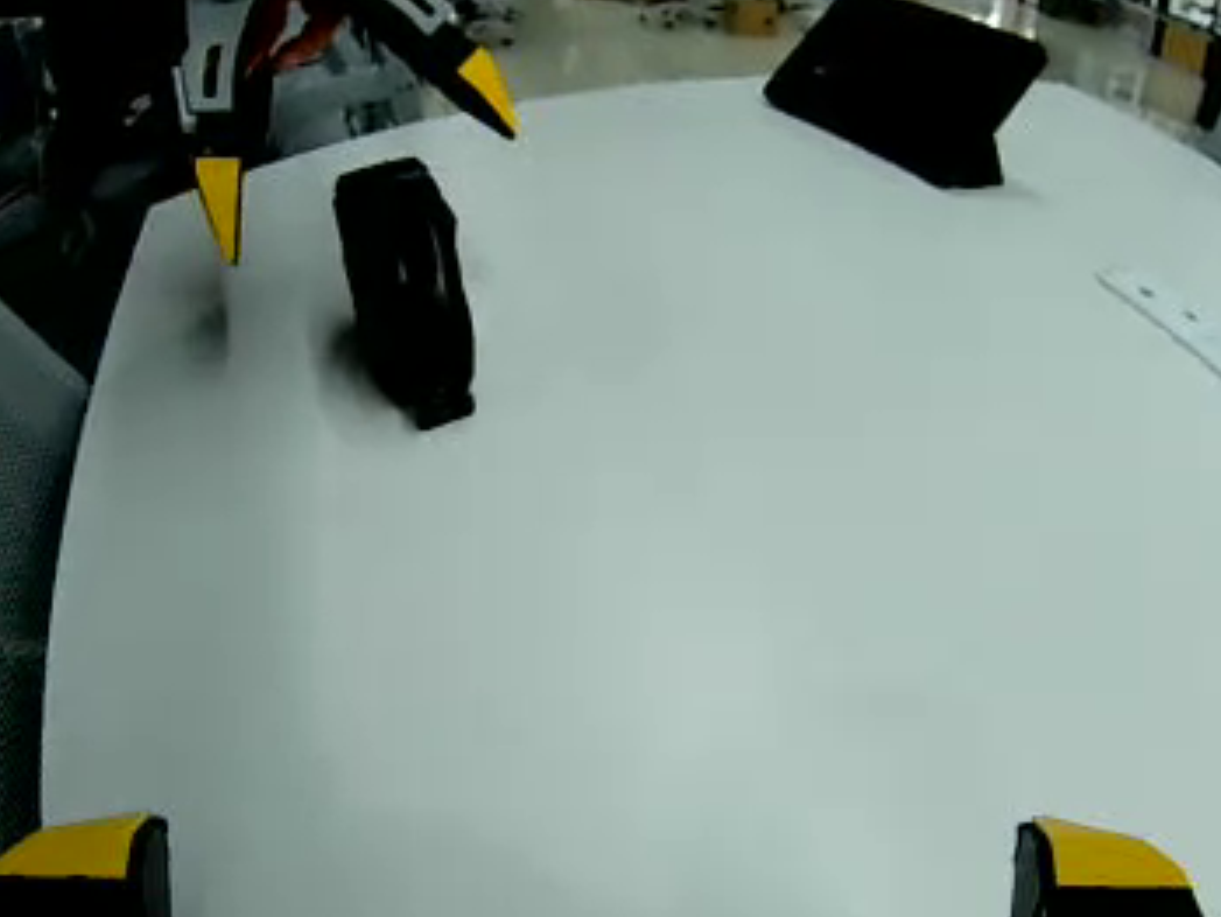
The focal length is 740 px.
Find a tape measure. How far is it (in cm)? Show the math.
Position in the image: (404, 285)
Opposite edges: (354, 304), (465, 284)
Apparent size = √((465 − 354)² + (304 − 284)²) = 113 px
Real size ≈ 4.7 cm
Depth = focal length × real size ÷ apparent size = 740 × 4.7 ÷ 113 = 30.8 cm
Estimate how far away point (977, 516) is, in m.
0.24
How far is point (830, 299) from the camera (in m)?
0.35
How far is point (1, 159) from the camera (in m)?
1.01
